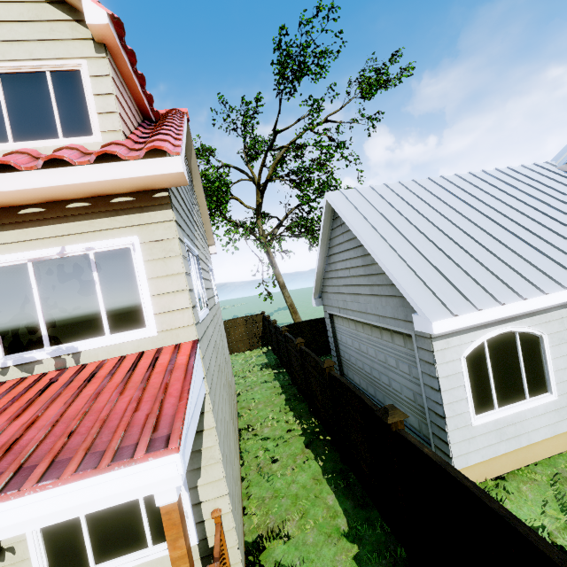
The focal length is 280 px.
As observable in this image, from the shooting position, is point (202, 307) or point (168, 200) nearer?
point (168, 200)

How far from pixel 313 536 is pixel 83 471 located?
15.5ft

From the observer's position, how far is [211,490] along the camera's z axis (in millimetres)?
4047

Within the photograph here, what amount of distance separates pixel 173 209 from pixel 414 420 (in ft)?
21.7

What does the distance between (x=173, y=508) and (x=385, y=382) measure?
251 inches

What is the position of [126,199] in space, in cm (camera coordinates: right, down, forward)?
(-216, -115, 389)

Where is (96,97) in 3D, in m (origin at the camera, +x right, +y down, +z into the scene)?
(-2.53, -2.52, 3.83)

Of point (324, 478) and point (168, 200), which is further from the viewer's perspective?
point (324, 478)

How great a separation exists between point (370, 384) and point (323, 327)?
22.3 feet

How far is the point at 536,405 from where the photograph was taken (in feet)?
18.2

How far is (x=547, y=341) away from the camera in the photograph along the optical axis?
5.60 m

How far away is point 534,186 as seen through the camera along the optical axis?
26.3 ft

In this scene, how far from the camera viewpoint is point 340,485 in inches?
236

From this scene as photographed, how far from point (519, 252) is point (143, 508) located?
7.98 meters

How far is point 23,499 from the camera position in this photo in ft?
6.16

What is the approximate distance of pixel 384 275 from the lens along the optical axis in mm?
6312

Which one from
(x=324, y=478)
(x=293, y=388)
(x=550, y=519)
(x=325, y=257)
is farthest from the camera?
(x=293, y=388)

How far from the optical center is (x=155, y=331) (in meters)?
3.93

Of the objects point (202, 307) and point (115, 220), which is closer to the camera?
point (115, 220)

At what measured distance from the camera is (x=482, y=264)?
5.62 m

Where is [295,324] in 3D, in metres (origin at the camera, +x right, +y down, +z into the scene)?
(0.63, 2.16, 14.86)

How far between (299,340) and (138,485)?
292 inches

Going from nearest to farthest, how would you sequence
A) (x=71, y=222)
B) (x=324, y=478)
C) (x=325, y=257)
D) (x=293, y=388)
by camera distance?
(x=71, y=222), (x=324, y=478), (x=325, y=257), (x=293, y=388)
